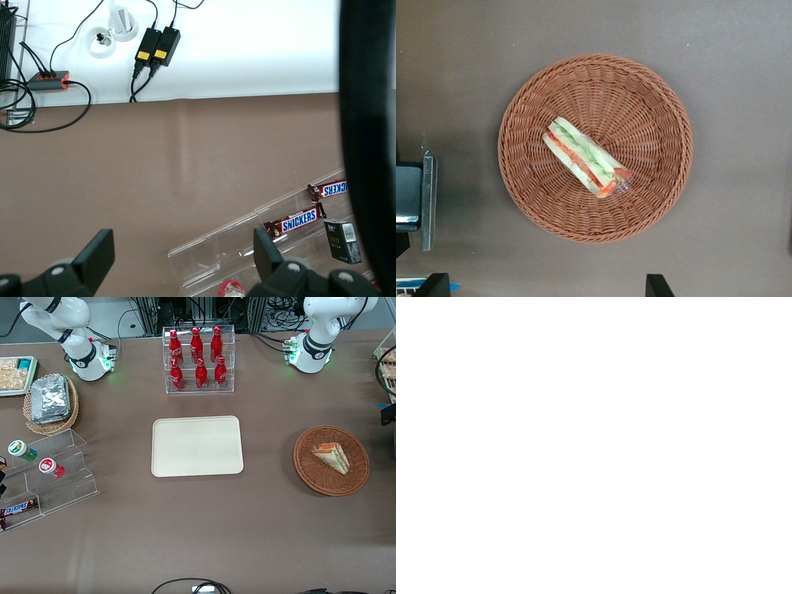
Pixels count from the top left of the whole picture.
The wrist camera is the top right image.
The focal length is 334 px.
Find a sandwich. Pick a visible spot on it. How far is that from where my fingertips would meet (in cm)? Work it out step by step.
Where the fingertips would meet: pixel (550, 279), depth ≈ 16.3 cm
Sandwich: pixel (586, 158), depth ≈ 46.3 cm
Forward = object depth - fingertip depth = 46.3 - 16.3 = 30.0 cm
Right of the fingertips ≈ 2.7 cm
Down from the fingertips ≈ -7.2 cm
Distance = sqrt(forward^2 + right^2 + down^2) = sqrt(30.0^2 + 2.7^2 + (-7.2)^2) = 31.0 cm
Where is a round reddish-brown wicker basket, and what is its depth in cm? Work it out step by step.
Location: (642, 91)
Edges: (497, 148), (692, 148)
Size in the image = 692 - 497 = 195 px
Real size ≈ 29.1 cm
Depth = focal length * real size / size in the image = 334 * 29.1 / 195 = 49.8 cm
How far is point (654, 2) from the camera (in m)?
0.489
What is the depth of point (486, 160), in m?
0.575
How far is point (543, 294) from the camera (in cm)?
64.8
